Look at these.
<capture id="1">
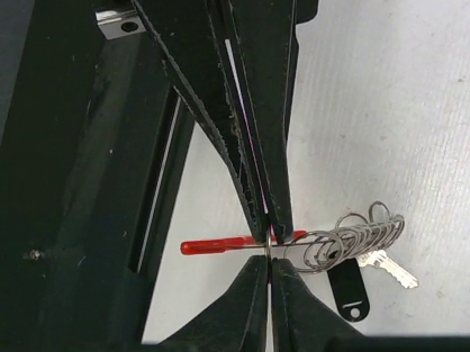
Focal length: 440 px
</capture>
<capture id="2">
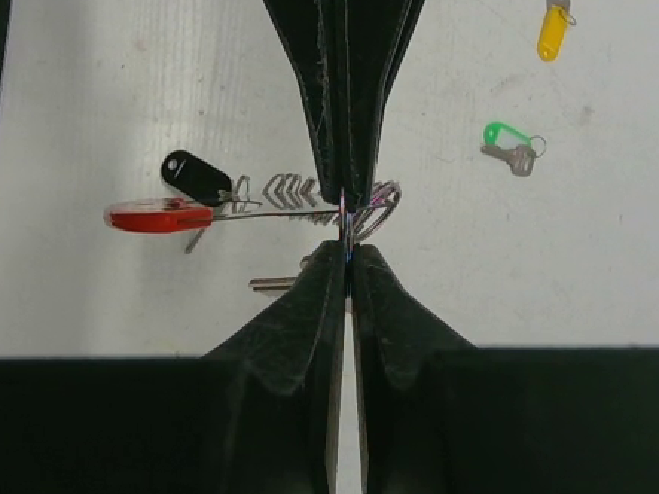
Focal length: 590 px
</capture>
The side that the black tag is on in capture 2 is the left.
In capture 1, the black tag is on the right.
